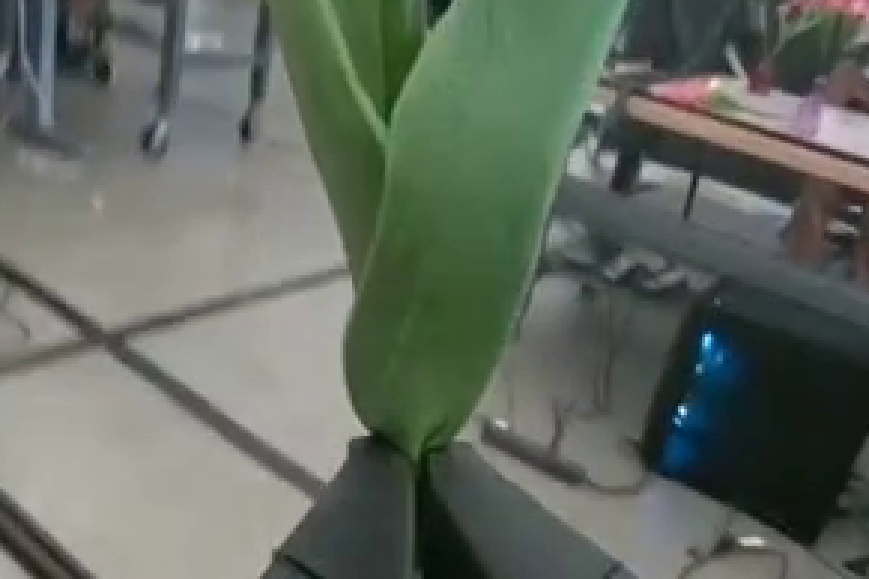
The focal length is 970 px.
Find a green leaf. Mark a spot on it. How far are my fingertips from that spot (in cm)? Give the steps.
Where the fingertips would meet: pixel (428, 473), depth ≈ 10.9 cm
Green leaf: pixel (485, 123), depth ≈ 9.7 cm
Ahead = object depth − fingertip depth = 9.7 − 10.9 = -1.2 cm
Right of the fingertips ≈ 0.5 cm
Down from the fingertips ≈ -3.7 cm
Total distance = √(ahead² + right² + down²) = √((-1.2)² + 0.5² + (-3.7)²) = 3.9 cm
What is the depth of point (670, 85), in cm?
259.4
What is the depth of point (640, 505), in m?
2.25
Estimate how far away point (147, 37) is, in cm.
415.8
